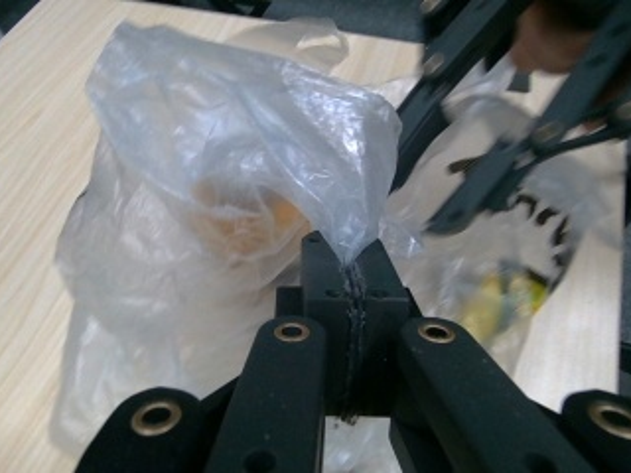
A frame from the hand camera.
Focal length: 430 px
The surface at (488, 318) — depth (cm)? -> 25.0
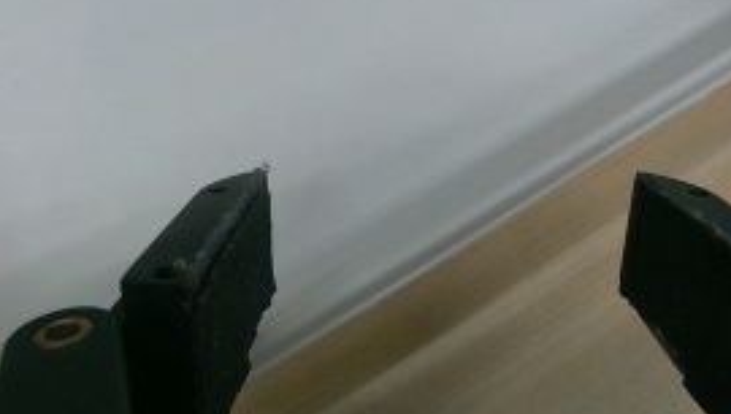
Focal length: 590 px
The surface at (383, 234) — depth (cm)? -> 14.5
